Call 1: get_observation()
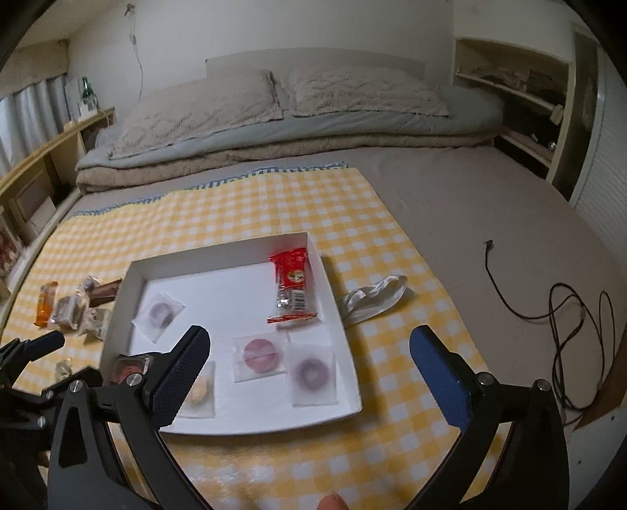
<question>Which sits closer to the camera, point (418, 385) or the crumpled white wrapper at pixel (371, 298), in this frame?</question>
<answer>point (418, 385)</answer>
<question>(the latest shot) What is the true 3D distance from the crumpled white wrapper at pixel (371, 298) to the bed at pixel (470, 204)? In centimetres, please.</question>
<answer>43.8</answer>
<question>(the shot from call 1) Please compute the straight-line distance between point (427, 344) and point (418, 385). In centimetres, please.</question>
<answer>20.2</answer>
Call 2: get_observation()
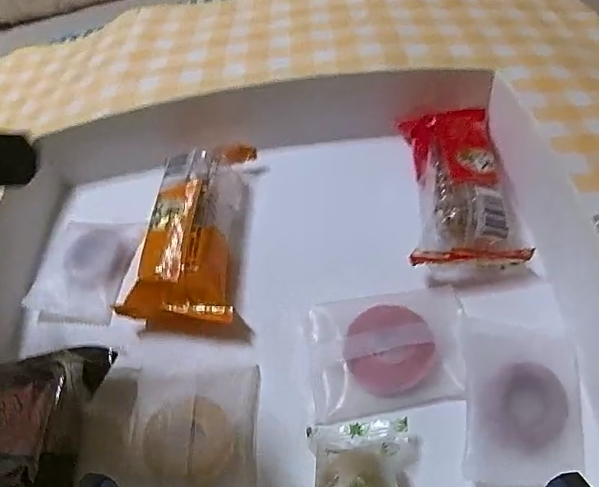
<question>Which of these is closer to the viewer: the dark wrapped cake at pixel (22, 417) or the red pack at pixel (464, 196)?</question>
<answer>dark wrapped cake</answer>
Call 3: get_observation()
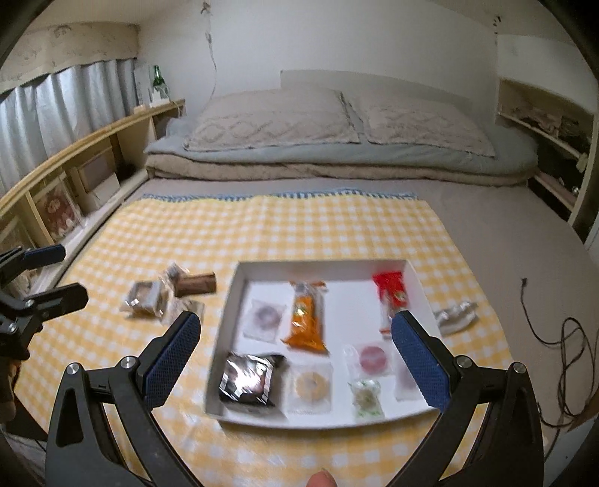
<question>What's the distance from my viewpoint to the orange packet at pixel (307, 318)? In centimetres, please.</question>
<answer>32.8</answer>
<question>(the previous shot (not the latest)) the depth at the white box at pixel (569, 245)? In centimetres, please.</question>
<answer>21.7</answer>
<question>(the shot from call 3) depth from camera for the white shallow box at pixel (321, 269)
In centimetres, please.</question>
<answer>40.3</answer>
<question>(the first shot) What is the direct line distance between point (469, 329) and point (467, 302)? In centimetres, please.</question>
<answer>5.3</answer>
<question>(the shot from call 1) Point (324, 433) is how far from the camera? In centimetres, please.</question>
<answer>20.8</answer>
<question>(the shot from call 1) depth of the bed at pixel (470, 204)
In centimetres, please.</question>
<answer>51.9</answer>
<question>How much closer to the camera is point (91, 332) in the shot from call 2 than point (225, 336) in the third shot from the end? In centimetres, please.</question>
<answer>4.1</answer>
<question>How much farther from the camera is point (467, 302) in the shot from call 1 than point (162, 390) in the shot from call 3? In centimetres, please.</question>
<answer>25.7</answer>
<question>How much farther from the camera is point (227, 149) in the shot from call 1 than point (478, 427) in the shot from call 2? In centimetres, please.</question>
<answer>52.2</answer>
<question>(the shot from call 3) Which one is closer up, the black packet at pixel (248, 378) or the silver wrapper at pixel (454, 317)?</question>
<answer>black packet</answer>
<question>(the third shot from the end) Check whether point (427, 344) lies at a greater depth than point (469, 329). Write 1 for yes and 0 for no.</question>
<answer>0</answer>
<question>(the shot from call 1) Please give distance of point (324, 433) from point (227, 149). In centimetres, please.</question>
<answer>79.2</answer>
